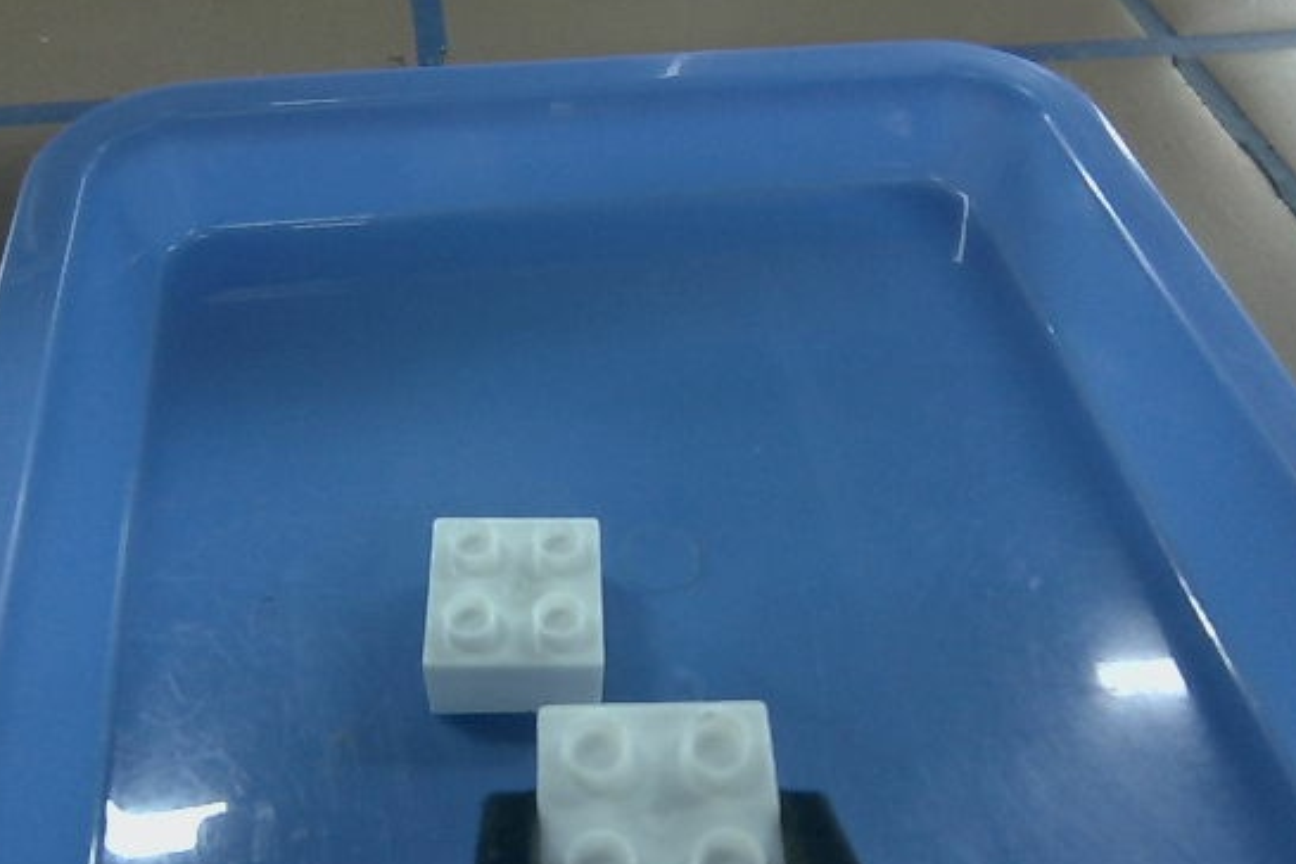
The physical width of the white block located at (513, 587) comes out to 3.1 cm.
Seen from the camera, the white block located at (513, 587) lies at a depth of 20.2 cm.
